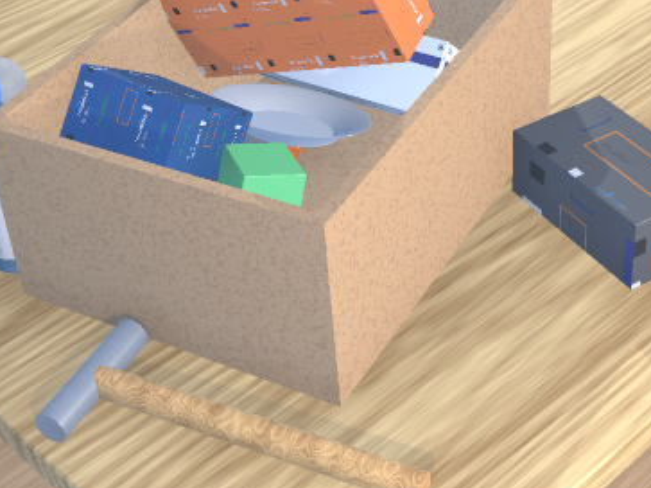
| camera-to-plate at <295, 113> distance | 126.0 cm. |
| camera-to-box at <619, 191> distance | 110.0 cm. |
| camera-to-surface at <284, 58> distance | 118.4 cm. |
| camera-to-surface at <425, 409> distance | 102.2 cm. |
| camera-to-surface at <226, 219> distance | 97.1 cm. |
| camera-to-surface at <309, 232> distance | 93.5 cm. |
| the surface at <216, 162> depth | 111.7 cm. |
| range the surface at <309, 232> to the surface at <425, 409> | 17.6 cm. |
